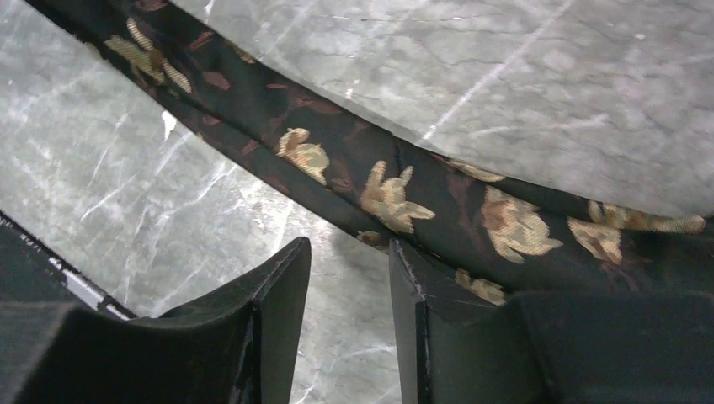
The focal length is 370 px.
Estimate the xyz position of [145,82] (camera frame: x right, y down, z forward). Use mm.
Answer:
(-113, -61, 188)

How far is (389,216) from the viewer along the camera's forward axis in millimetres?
144

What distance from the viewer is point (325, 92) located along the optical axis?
160mm

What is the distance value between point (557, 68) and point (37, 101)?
280 millimetres

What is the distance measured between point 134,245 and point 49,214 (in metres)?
0.070

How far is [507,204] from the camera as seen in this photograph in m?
0.133

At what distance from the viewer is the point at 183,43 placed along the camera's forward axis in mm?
174

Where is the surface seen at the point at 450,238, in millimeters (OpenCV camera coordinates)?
(33, 14, 137)

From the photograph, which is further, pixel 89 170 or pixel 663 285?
pixel 89 170

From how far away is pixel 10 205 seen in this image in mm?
233

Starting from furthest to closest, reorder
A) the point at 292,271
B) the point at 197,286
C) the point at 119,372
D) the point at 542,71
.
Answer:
the point at 197,286 → the point at 542,71 → the point at 292,271 → the point at 119,372

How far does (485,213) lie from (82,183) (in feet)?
0.734

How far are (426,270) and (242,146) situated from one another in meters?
0.110

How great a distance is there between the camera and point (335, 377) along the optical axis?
170mm

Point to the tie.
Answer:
(387, 198)

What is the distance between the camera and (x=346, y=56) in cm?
15.5

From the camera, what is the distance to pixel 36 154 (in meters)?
0.221

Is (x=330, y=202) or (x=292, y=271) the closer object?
(x=292, y=271)
